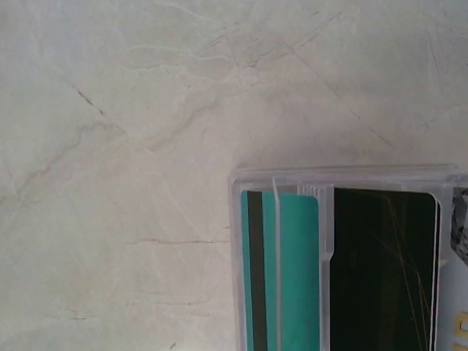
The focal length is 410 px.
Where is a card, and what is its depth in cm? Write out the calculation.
Pixel: (387, 230)
Edges: (330, 300), (433, 304)
Size in the image = √((433 - 330)² + (304 - 300)²) = 103 px
Physical size ≈ 3.3 cm
Distance from the camera = focal length × physical size / size in the image = 410 × 3.3 / 103 = 13.1 cm
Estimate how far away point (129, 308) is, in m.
0.210
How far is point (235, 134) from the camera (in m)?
0.180
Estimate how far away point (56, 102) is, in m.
0.200
